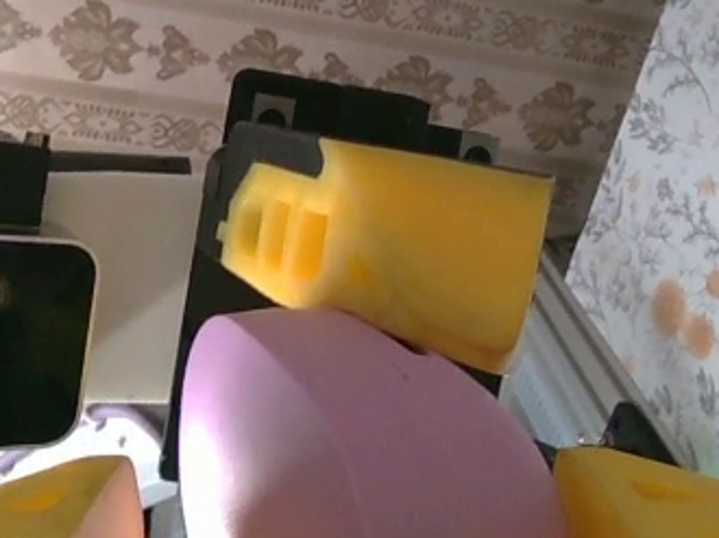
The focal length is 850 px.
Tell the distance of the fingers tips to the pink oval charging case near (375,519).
That's about 0.6 in.

